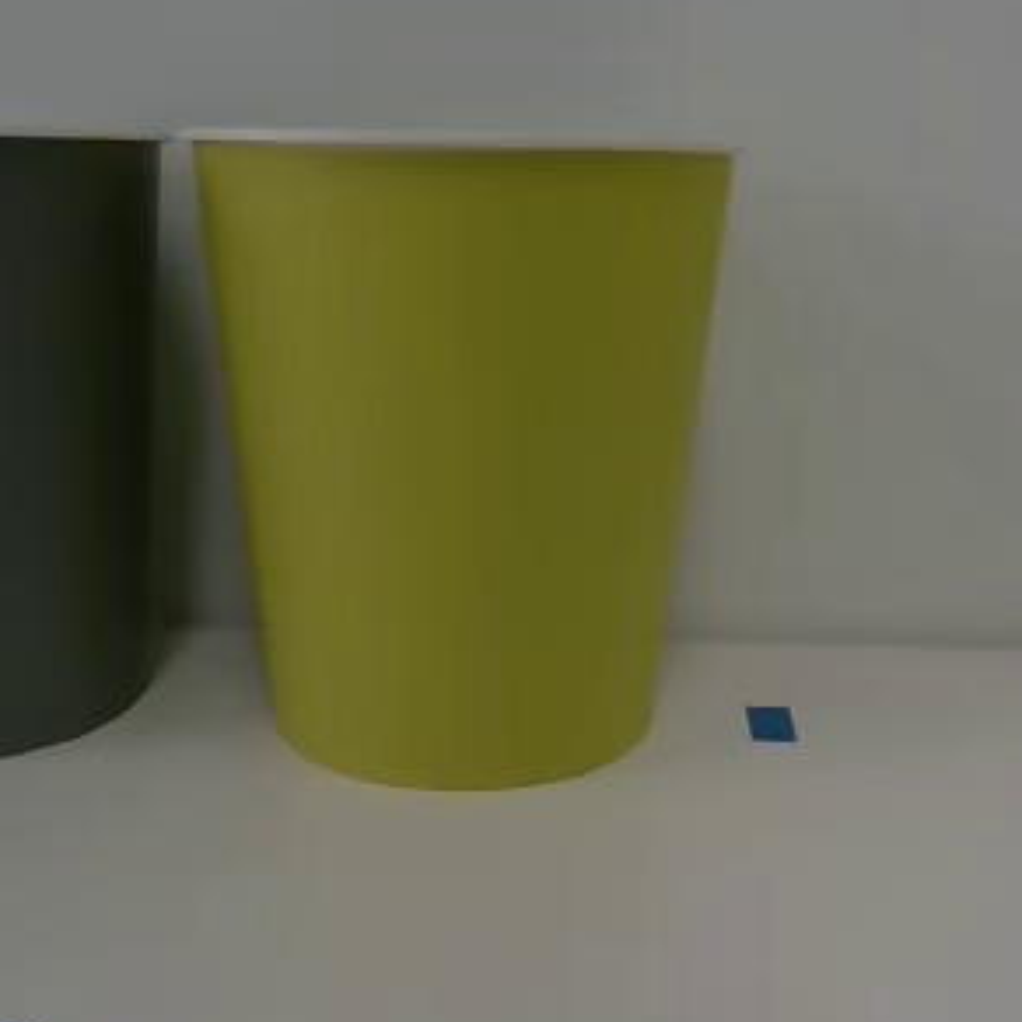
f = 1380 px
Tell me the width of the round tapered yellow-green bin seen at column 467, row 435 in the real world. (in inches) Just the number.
6.4
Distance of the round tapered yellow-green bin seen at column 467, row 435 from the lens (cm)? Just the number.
45.5
